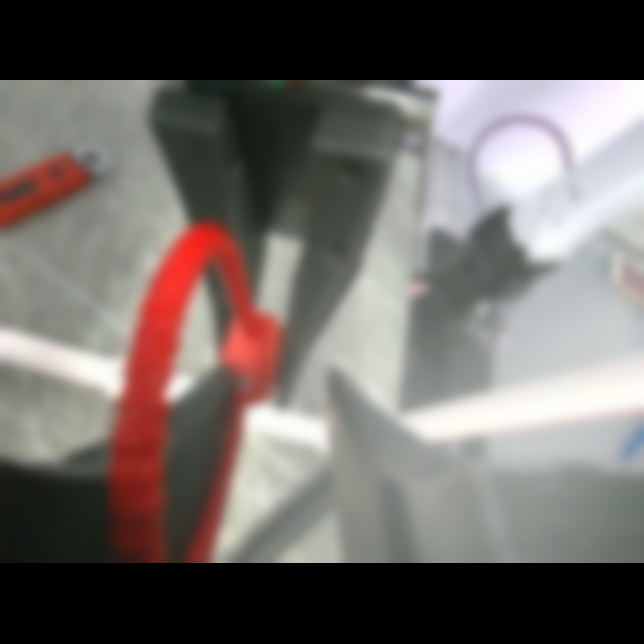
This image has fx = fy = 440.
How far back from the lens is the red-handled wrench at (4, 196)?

About 35.3 centimetres

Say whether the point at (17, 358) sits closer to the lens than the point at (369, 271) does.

Yes

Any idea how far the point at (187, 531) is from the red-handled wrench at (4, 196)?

About 39.3 centimetres

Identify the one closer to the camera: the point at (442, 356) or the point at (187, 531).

The point at (187, 531)

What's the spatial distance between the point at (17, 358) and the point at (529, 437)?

About 55.8 centimetres

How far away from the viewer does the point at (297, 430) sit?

About 39.0 centimetres

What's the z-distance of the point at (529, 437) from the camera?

About 55.5 centimetres

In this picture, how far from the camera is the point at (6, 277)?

About 34.6 centimetres

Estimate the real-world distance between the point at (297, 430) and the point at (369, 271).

About 23.1 centimetres

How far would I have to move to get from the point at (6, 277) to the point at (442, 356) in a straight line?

About 45.3 centimetres

